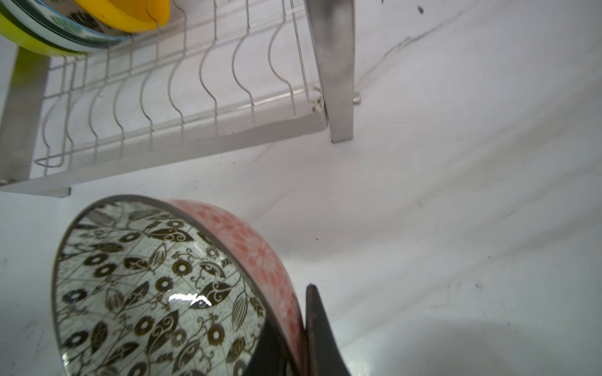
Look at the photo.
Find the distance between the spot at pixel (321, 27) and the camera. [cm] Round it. about 9 centimetres
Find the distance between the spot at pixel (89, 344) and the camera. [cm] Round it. about 11 centimetres
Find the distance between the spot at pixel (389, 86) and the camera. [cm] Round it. about 20 centimetres
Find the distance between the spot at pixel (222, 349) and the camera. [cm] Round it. about 12 centimetres
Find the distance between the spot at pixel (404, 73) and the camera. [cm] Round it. about 20 centimetres
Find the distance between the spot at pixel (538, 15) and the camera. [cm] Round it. about 18 centimetres
